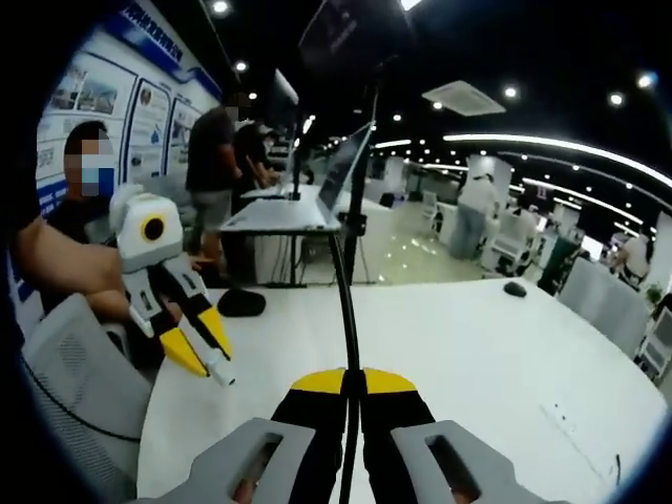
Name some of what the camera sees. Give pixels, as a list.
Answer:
- cable (345, 305)

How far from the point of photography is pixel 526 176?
174.93 inches

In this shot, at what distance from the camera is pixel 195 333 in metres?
0.316

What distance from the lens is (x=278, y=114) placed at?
3.599ft

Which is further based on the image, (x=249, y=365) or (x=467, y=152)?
(x=467, y=152)

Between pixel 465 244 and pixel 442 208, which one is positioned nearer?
pixel 465 244

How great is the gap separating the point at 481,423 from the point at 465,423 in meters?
0.027

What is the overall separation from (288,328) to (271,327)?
0.030 meters

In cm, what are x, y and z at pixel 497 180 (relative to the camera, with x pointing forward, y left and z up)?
(490.1, -426.9, 226.5)

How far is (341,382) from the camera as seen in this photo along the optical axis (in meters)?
0.087

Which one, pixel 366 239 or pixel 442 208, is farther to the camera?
pixel 442 208

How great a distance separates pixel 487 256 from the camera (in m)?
2.893

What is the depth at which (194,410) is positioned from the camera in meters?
0.180

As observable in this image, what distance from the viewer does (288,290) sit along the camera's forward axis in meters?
0.491

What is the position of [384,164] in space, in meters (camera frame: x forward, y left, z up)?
(5.269, -1.013, 2.465)

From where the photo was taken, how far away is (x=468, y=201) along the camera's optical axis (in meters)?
2.927

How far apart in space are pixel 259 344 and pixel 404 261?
114.45 inches

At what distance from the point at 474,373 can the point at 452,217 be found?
4.053m
